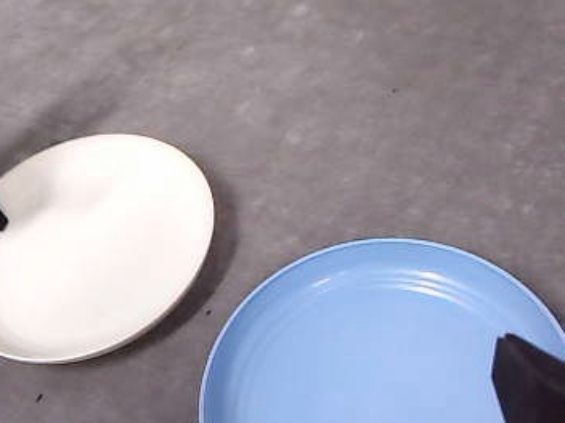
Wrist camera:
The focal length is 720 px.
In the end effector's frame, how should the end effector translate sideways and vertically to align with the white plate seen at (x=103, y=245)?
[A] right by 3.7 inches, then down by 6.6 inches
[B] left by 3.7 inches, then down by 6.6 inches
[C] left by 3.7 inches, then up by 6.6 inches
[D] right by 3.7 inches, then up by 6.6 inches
B
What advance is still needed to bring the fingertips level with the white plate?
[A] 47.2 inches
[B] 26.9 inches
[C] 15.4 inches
C
